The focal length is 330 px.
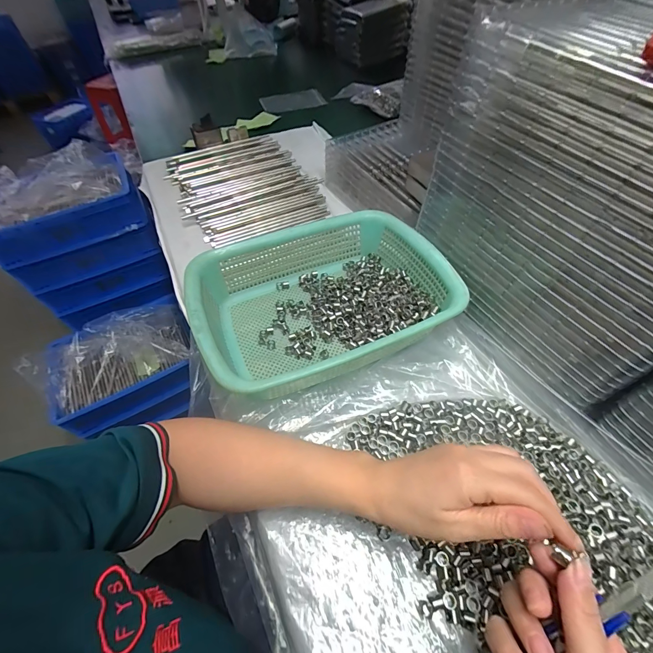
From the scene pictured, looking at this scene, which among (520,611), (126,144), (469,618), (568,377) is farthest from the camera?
(126,144)

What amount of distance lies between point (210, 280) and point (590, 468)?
0.461 metres

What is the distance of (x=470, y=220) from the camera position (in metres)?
0.353

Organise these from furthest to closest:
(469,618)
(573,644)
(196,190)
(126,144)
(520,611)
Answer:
(126,144) > (196,190) > (469,618) > (520,611) > (573,644)

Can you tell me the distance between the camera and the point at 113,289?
1.069 meters

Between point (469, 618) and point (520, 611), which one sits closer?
point (520, 611)

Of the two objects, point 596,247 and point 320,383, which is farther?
point 320,383

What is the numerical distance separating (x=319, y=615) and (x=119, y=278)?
1105 mm

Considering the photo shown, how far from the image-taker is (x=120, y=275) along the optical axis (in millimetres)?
1049

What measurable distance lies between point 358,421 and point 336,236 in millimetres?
264

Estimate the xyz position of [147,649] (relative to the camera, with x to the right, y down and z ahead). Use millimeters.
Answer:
(-109, 197, 199)

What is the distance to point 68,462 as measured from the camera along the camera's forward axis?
0.766 feet

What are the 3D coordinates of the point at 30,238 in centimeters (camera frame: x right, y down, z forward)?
(-78.4, -23.2, 86.7)

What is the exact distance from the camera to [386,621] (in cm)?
25.3

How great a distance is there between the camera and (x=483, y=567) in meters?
0.267

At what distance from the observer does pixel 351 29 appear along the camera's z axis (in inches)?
40.57

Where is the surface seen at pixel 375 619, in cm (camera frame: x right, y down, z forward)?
(3.8, 22.8, 25.4)

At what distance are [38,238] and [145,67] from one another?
85.6 cm

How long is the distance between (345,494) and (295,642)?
11.8 cm

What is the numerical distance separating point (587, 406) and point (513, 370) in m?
0.072

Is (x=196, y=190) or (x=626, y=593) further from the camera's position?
(x=196, y=190)

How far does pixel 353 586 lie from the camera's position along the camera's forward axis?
0.877ft

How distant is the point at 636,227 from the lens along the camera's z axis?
0.231 meters
